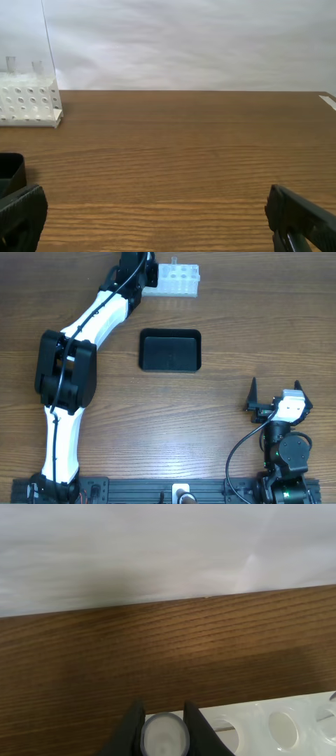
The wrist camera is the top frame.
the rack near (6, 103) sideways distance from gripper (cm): left: 30
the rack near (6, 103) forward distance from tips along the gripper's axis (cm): 29
